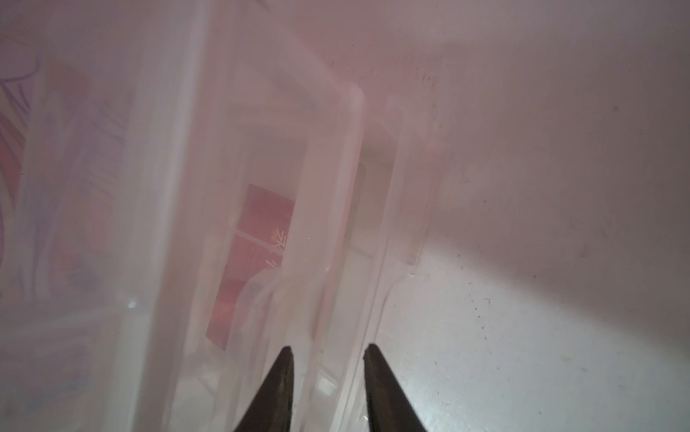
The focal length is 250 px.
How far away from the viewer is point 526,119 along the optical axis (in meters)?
0.139

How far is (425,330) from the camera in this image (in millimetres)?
155

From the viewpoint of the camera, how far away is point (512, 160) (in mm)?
140

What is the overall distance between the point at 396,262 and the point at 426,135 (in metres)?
0.078

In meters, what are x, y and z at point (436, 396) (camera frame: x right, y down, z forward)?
(0.052, 0.097, 0.149)

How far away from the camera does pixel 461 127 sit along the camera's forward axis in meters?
0.154

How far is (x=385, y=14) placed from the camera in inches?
7.37

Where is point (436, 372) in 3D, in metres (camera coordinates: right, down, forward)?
(0.053, 0.085, 0.150)

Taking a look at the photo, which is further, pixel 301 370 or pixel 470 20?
pixel 301 370

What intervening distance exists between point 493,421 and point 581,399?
40 mm

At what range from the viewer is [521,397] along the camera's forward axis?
13.0cm

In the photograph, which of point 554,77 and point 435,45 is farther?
point 435,45

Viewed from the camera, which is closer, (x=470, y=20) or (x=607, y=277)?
(x=607, y=277)

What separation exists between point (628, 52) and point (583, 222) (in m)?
0.074

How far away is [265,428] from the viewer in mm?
60

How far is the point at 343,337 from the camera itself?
0.181 m

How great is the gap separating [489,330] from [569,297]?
1.51 inches

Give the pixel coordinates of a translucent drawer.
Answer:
(326,224)
